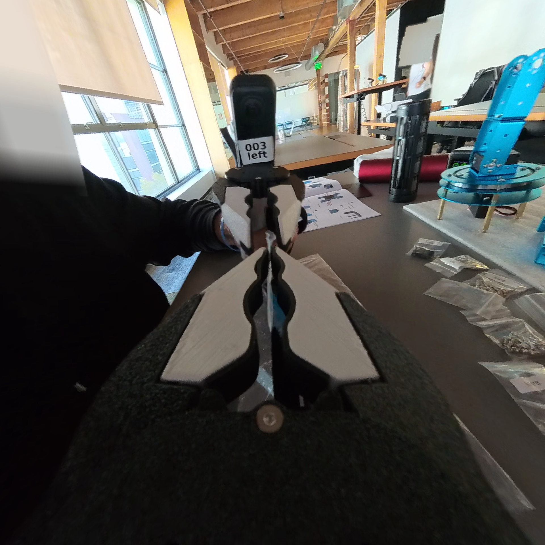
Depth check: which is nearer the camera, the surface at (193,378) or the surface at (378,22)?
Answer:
The surface at (193,378)
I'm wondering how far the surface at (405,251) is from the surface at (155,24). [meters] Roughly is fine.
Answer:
~5.5 m
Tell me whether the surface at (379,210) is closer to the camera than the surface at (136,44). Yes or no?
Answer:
Yes
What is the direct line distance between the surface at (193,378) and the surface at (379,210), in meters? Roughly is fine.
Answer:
~0.5 m
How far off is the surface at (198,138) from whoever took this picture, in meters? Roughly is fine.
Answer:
~4.5 m
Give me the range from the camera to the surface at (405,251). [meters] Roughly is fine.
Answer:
~0.3 m
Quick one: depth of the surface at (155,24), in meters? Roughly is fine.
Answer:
~3.6 m
